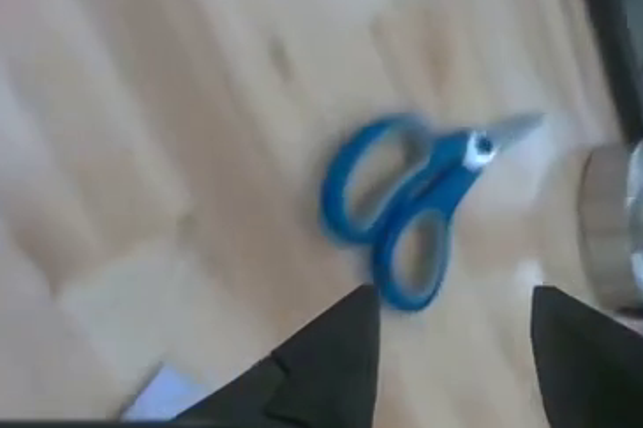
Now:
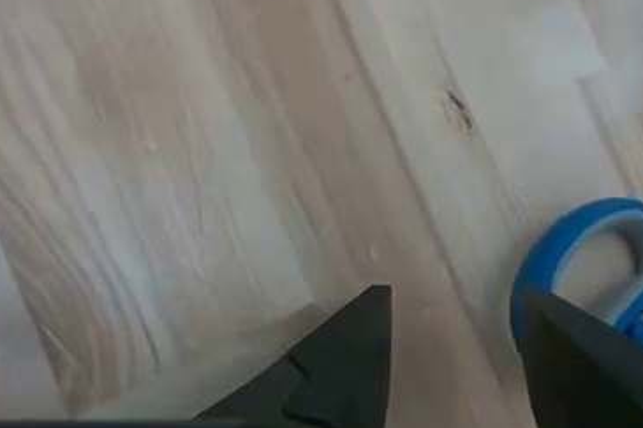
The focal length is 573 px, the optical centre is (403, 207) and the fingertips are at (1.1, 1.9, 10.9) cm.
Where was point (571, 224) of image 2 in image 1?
[360, 141]
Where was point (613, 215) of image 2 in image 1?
[390, 131]
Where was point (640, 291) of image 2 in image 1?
[407, 178]
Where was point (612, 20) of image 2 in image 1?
out of view
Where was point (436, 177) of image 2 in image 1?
[266, 115]
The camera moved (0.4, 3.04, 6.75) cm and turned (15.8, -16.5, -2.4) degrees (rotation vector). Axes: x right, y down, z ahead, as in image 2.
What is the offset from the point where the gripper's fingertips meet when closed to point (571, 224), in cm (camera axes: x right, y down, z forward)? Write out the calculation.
Same point in image 1: (360, 141)
Lens distortion: small
Corrected for the turn = (360, 141) rotated by (-15.8, 16.5, 2.4) degrees = (528, 303)
Shift in y = 303 − 224 = 79 px
Pixels from centre = 303 − 207 = 96 px
Depth = (focal length × move down − pixels from centre × move ahead) ÷ shift = (573 × 3.04 − 96 × 6.75) ÷ 79 = (1741.92 − 648) ÷ 79 = 1093.92 ÷ 79 = 13.8 cm
Right of the camera = (x − centre x) × depth ÷ focal length = (571 − 403) × 13.8 ÷ 573 = 4.0 cm
Down from the camera = (y − centre y) × depth ÷ focal length = (224 − 207) × 13.8 ÷ 573 = 0.4 cm
Offset = (right, down, depth) − fingertips = (4.0, 0.4, 13.8) − (1.1, 1.9, 10.9) = (2.9, -1.5, 2.9) cm
Between the fingers? no
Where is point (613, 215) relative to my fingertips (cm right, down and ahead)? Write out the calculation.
Same point in image 1: (390, 131)
Lens distortion: small
Corrected for the turn = (390, 131) rotated by (-15.8, 16.5, 2.4) degrees = (560, 294)
Shift in y = 294 − 215 = 79 px
Pixels from centre = 294 − 207 = 87 px
Depth = (focal length × move down − pixels from centre × move ahead) ÷ shift = (573 × 3.04 − 87 × 6.75) ÷ 79 = (1741.92 − 587.25) ÷ 79 = 1154.67 ÷ 79 = 14.6 cm
Right of the camera = (x − centre x) × depth ÷ focal length = (613 − 403) × 14.6 ÷ 573 = 5.4 cm
Down from the camera = (y − centre y) × depth ÷ focal length = (215 − 207) × 14.6 ÷ 573 = 0.2 cm
Offset = (right, down, depth) − fingertips = (5.4, 0.2, 14.6) − (1.1, 1.9, 10.9) = (4.3, -1.7, 3.7) cm
Between the fingers? no
